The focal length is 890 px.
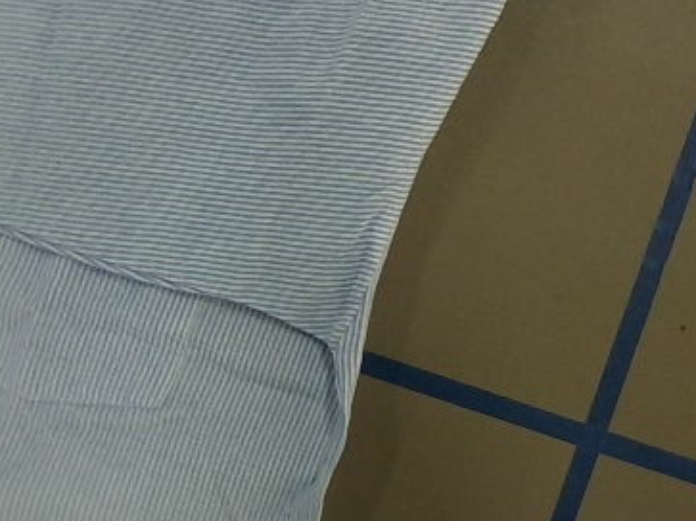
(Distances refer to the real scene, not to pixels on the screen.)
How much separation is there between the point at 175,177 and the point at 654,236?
202 millimetres

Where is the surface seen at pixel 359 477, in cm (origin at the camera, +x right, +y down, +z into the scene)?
(0.5, 9.2, 37.6)

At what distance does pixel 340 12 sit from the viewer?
365 mm

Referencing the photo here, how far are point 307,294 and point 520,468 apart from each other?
0.12m

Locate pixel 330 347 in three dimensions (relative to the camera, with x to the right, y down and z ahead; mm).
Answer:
(-7, 36, 364)

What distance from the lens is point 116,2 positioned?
0.37 m

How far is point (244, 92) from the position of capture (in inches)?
14.69

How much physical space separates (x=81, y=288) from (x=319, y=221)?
0.10 metres

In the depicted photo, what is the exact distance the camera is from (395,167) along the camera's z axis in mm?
359

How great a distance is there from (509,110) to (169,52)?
0.465 ft

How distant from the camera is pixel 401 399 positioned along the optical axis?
1.225 feet

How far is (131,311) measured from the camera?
376mm

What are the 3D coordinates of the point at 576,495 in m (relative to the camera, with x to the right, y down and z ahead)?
(0.097, 0.100, 0.370)

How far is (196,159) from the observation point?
14.74 inches

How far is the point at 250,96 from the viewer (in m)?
0.37

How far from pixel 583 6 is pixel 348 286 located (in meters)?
0.15

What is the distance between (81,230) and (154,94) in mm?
63

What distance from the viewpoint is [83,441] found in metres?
0.38
